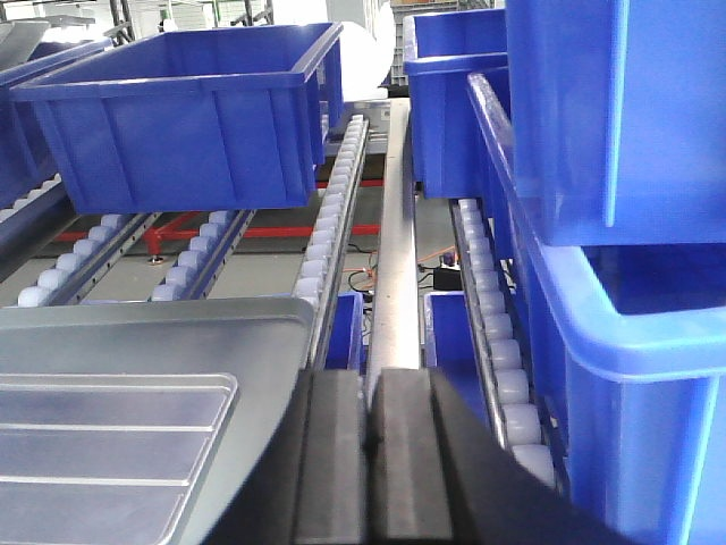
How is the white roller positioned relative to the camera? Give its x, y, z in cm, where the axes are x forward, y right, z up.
[40.3, 11.1, -11.6]
